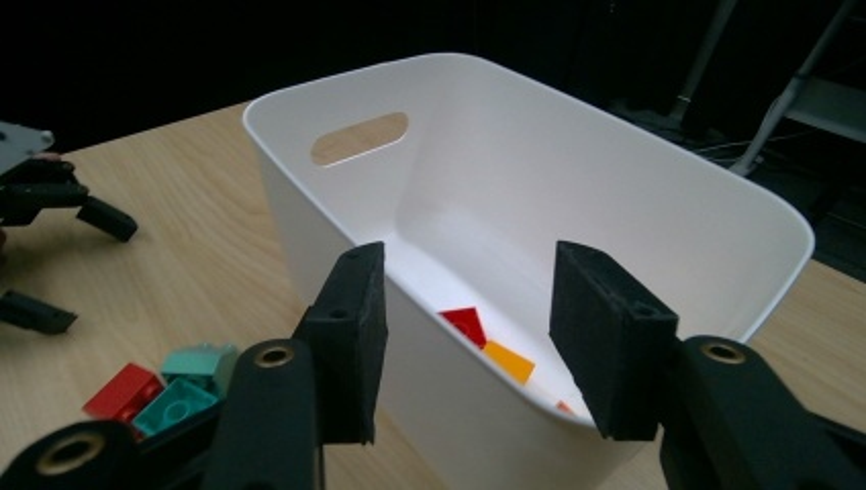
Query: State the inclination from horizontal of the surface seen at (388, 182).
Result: 87 deg
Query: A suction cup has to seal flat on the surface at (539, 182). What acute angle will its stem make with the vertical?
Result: 88 deg
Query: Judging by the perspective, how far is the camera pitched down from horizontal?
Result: 43 deg
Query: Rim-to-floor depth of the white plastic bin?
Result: 5.7 inches
